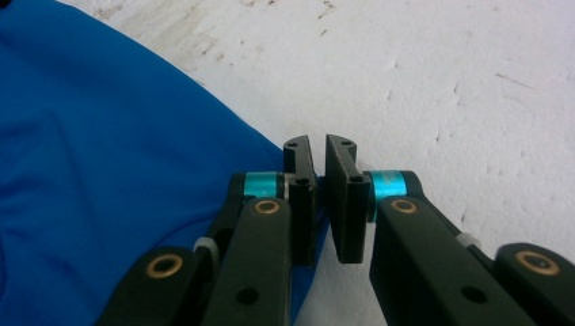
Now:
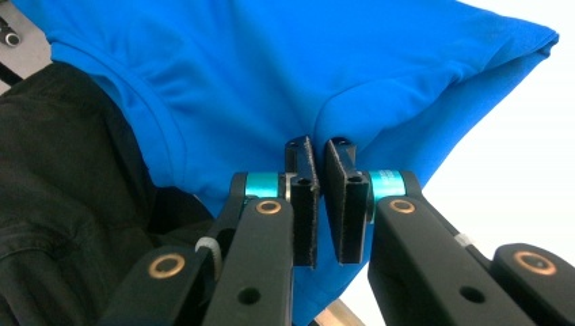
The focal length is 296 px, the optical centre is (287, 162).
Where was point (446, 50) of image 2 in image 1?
hidden
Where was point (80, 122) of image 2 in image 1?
out of view
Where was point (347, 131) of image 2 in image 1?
moved
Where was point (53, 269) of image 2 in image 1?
out of view
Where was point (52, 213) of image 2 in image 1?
out of view
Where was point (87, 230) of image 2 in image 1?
out of view
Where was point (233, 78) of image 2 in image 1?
out of view
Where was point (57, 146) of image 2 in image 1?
out of view
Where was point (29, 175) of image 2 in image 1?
out of view
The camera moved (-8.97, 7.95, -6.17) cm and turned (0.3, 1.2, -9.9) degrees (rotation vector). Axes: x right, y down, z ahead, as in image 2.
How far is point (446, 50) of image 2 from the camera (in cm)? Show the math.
In image 1: hidden, so can't triangulate
Depth ~ 14.9 cm
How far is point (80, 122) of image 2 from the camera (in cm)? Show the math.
In image 1: out of view, so can't triangulate
Depth ~ 33.0 cm
